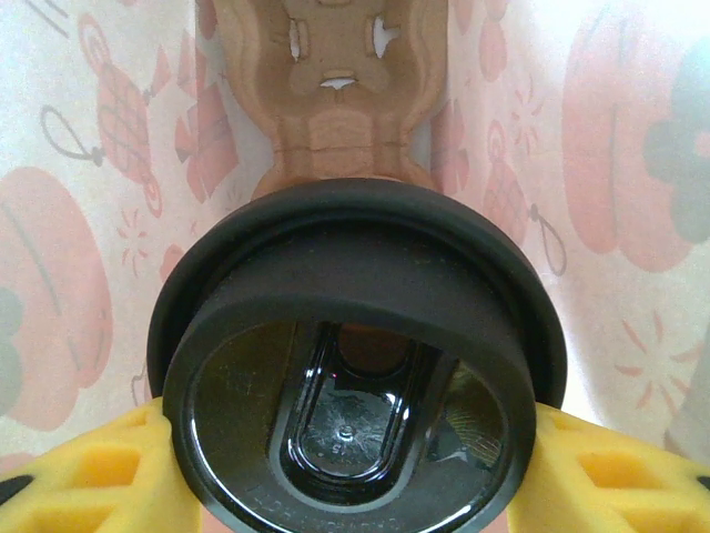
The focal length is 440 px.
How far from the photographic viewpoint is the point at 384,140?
0.732 feet

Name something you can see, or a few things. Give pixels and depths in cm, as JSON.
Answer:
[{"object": "gift bag", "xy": [67, 167], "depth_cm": 10.8}, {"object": "takeout coffee", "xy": [353, 333], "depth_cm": 7.4}]

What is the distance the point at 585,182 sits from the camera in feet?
0.340

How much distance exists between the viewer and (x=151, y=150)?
0.161m

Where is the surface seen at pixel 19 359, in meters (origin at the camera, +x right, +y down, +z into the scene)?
(-0.071, 0.020, 0.090)

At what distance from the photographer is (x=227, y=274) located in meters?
0.080

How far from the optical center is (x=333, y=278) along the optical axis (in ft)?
0.216

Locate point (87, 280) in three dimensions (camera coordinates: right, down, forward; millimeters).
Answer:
(-72, 5, 114)

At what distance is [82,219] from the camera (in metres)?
0.114

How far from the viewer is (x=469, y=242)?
3.02 inches

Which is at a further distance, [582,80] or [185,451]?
[582,80]

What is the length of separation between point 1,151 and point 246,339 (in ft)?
0.225

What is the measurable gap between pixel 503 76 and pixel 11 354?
15.0cm

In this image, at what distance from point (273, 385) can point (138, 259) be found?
9.3cm

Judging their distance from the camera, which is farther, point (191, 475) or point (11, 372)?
point (11, 372)

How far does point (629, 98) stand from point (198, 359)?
3.53 inches

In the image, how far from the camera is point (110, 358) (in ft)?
0.401

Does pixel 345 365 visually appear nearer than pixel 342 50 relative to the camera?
Yes
